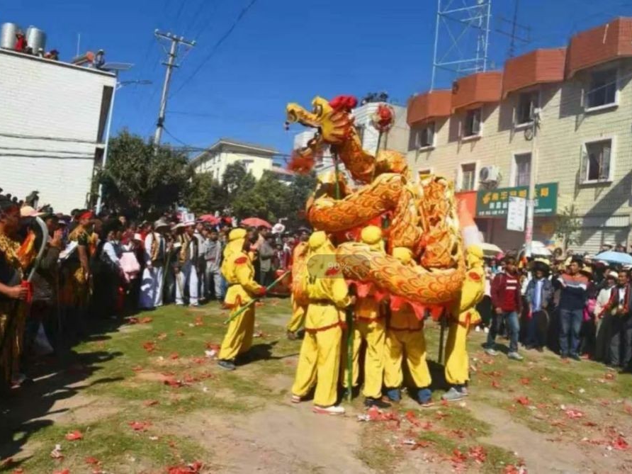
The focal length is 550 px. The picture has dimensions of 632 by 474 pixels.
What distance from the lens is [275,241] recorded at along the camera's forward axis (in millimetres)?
15852

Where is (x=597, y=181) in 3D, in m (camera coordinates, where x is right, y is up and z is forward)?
(8.89, 1.74, 17.48)

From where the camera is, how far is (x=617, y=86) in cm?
1707

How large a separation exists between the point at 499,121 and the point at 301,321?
615 inches

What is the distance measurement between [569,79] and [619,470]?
55.3ft

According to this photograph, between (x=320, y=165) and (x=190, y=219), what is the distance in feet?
22.1

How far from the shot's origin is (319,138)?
630 centimetres

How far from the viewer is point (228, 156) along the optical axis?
62381 mm

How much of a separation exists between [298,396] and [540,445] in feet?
7.67

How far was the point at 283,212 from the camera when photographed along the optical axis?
34.8m

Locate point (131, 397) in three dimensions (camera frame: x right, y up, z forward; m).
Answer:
(-1.78, -1.55, 5.34)

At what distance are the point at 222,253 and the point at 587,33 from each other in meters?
13.8

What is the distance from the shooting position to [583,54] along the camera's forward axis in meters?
17.7

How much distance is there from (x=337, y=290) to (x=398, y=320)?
0.87 metres

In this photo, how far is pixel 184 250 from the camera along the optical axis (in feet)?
36.1

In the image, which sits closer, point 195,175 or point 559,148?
point 559,148

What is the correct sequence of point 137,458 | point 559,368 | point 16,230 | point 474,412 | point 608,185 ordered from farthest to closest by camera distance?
1. point 608,185
2. point 559,368
3. point 474,412
4. point 16,230
5. point 137,458

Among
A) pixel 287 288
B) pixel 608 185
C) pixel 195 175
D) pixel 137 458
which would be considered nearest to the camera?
pixel 137 458

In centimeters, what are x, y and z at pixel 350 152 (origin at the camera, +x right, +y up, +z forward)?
(40, 98, 645)

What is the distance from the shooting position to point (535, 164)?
18.9 meters

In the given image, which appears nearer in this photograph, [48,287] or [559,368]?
[48,287]

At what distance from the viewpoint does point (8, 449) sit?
4.02m

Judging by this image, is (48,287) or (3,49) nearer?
(48,287)
